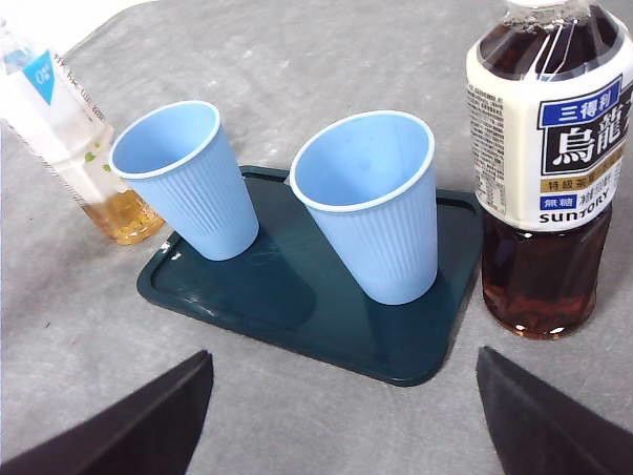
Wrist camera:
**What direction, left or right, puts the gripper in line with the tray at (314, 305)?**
It's left for the tray at (314, 305).

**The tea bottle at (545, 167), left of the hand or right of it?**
Right, judging by the image.

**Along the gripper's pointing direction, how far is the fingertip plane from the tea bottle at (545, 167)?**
0.083 m.

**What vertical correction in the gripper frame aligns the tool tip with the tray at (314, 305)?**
The up/down move of the end effector in its own frame that lines it up with the tray at (314, 305) is 0.086 m down.

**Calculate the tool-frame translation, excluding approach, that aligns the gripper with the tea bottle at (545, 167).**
Shift 0.079 m to the right and 0.035 m up.

